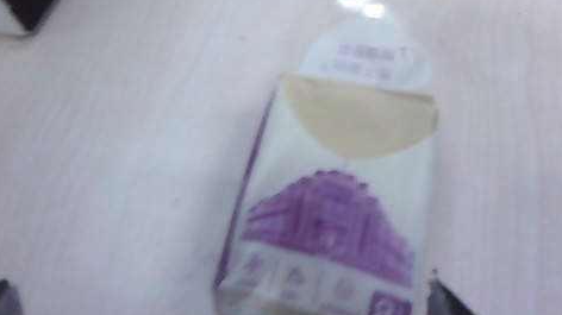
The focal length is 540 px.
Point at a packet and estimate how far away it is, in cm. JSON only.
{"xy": [320, 264], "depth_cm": 13.9}
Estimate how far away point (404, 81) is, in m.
0.17
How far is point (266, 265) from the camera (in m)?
0.14
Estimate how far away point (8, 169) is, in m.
0.19
